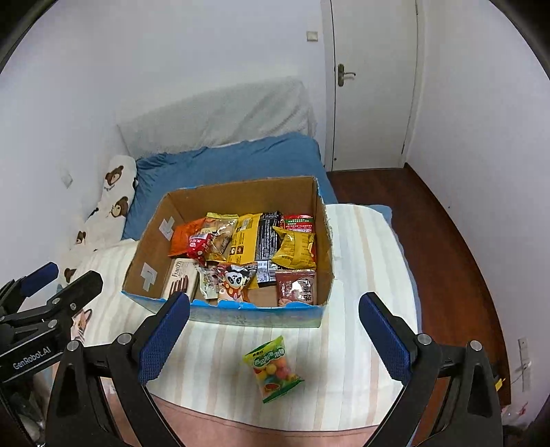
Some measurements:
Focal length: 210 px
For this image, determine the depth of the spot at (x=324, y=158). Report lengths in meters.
1.82 m

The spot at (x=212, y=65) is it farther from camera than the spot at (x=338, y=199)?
no

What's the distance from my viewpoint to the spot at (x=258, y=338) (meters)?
0.32 m

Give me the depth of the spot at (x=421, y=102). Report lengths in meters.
1.27 m

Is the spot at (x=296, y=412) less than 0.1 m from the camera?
no

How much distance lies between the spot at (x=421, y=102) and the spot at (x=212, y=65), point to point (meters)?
1.75 m

